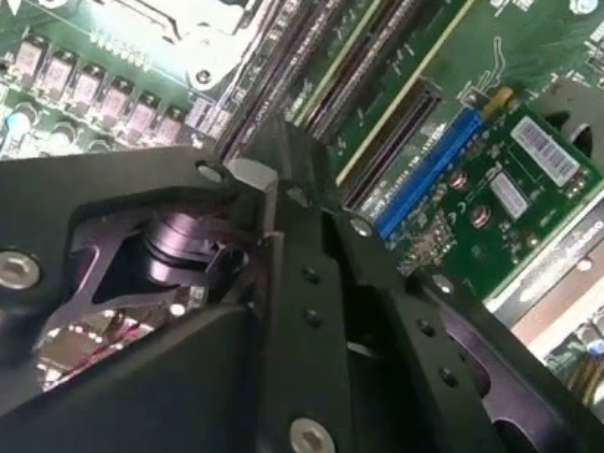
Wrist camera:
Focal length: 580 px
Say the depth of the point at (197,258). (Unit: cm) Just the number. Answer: 11.6
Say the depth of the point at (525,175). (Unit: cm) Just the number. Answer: 16.5
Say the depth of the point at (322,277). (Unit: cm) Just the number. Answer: 10.0
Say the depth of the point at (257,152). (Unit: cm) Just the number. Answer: 16.7
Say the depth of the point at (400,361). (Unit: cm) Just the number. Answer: 9.3
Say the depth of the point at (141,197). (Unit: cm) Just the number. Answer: 9.9
